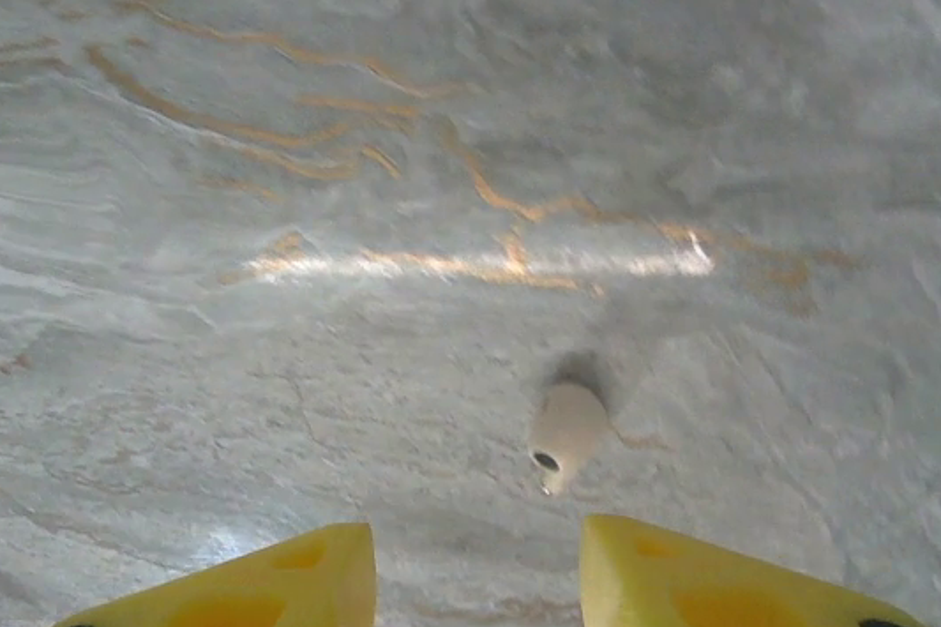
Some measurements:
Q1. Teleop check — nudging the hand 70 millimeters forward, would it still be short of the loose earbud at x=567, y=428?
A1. No.

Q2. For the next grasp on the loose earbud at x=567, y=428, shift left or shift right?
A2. Right.

